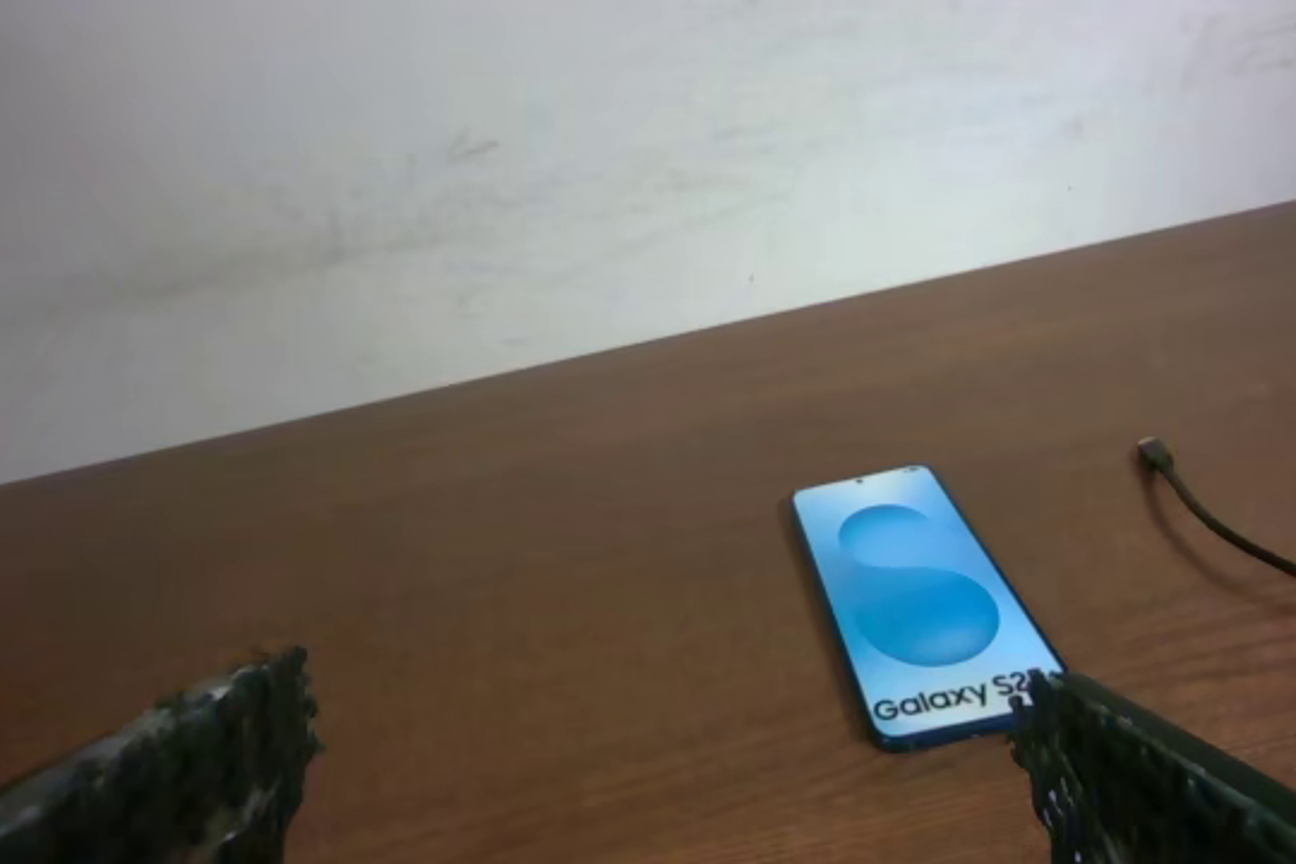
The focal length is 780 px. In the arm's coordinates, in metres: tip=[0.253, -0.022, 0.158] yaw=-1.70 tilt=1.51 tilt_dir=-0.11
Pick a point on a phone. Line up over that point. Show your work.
Phone: pixel (944, 639)
Where the gripper would land: below the picture
Gap right in the picture ~ 0.075 m
Gap up in the picture ~ 0.161 m
Picture right, in the arm's axes = (cos(yaw), sin(yaw)) = (cos(-1.70), sin(-1.70)) = (-0.129, -0.992)
Picture up, in the arm's axes = (-sin(yaw), cos(yaw)) = (0.992, -0.129)
Move = gap right * picture right + gap up * picture up = 0.075 * (-0.129, -0.992) + 0.161 * (0.992, -0.129) = (0.150, -0.095) m
New position = tip + move = (0.253, -0.022) + (0.150, -0.095) = (0.403, -0.117) m
Length of the move = sqrt(0.150**2 + (-0.095)**2) = 0.178 m
Lined up before the move (within 0.02 m)? 0.178 >= 0.02, so no
